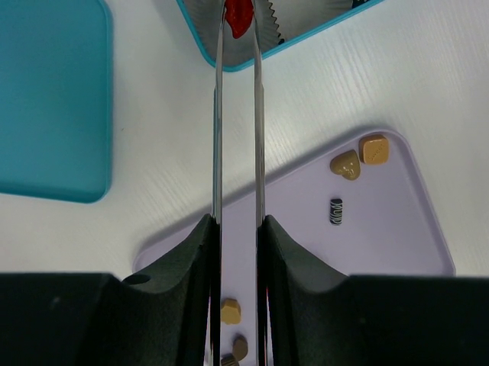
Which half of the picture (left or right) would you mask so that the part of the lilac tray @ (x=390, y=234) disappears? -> Right.
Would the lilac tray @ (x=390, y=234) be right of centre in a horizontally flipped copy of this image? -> No.
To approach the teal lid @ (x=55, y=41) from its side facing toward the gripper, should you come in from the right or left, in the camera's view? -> Right.
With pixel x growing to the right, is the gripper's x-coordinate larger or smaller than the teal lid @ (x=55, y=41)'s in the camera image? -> Larger.
